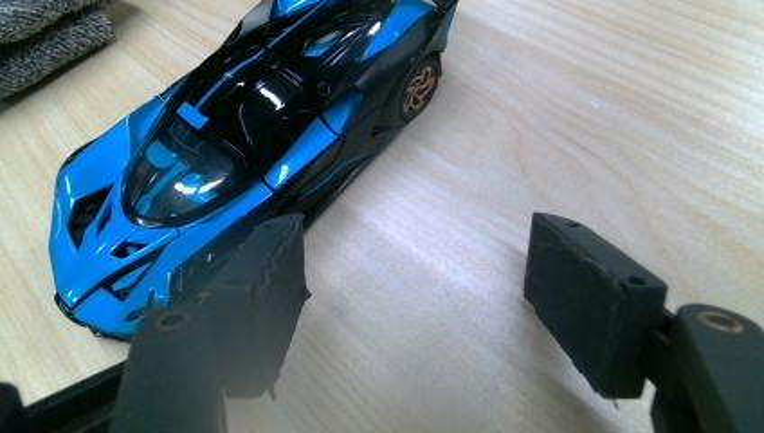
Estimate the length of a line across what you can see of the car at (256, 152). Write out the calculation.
Physical span ≈ 5.7 cm
Endpoints: (191, 71), (310, 219)
Apparent span = sqrt((310 - 191)^2 + (219 - 71)^2) = 190 px
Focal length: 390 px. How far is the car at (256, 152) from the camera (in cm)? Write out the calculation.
Depth = focal length * physical span / apparent span = 390 * 5.7 / 190 = 11.7 cm
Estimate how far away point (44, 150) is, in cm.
15.8
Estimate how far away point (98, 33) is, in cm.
17.4
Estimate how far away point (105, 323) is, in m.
0.106
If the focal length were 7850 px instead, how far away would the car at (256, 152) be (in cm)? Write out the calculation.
Depth = focal length * physical span / apparent span = 7850 * 5.7 / 190 = 235.5 cm
